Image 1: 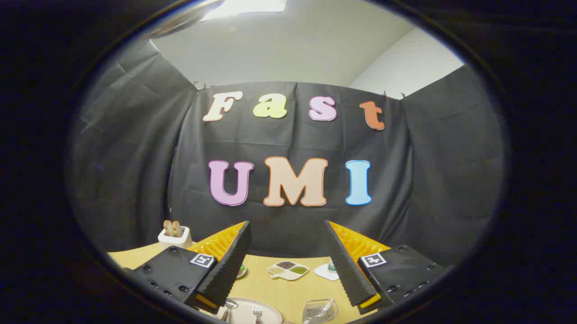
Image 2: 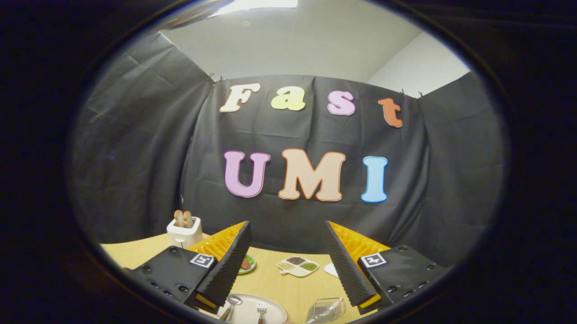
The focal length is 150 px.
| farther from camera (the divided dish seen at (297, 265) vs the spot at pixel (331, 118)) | spot at pixel (331, 118) |
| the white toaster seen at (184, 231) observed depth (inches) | 16.1 |
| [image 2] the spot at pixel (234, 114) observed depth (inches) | 37.7 |
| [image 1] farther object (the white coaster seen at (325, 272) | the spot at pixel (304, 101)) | spot at pixel (304, 101) |
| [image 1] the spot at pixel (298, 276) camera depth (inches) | 18.3 |
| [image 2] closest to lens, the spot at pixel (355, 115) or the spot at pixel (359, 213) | spot at pixel (359, 213) |
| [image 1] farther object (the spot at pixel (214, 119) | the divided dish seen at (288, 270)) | spot at pixel (214, 119) |
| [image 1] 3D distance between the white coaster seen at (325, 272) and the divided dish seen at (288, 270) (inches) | 6.7 |
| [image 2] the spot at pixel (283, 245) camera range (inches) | 29.9 |
